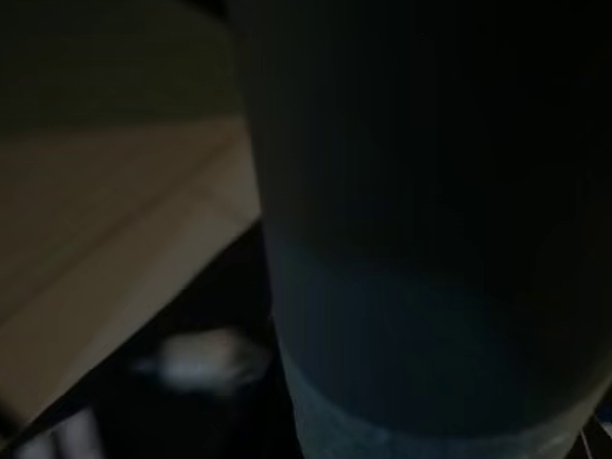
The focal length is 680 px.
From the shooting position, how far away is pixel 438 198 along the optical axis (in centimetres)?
4.4

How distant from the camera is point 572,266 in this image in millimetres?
45

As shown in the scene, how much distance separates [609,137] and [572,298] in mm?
12

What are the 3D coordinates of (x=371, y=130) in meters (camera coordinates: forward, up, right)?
(0.044, 0.006, 0.004)

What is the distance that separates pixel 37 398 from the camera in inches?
34.43

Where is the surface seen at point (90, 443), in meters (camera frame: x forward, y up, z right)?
(0.816, -0.259, -0.260)

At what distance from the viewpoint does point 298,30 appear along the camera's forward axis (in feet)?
0.14

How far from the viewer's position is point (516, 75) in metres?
0.04

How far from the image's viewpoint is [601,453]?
0.231ft

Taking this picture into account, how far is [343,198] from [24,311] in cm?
99.6

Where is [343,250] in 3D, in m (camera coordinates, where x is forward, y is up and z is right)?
(0.050, -0.002, 0.003)

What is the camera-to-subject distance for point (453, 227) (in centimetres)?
4.4

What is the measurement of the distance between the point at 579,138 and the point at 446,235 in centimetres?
1.1

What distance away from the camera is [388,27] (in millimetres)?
41

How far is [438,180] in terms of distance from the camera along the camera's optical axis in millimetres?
43
